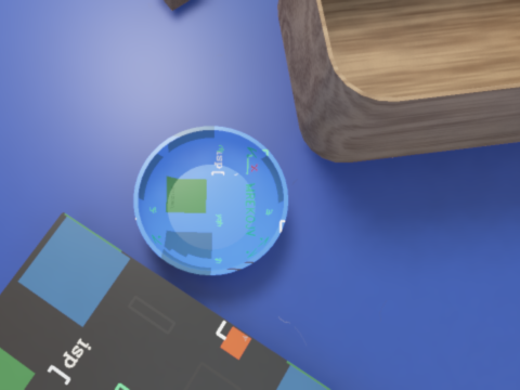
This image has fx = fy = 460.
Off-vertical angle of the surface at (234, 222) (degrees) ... 90
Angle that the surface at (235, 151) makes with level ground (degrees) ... 50
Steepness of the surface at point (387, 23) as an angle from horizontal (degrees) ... 0
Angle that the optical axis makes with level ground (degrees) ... 73
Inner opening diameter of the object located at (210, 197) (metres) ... 0.08
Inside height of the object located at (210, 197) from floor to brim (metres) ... 0.02
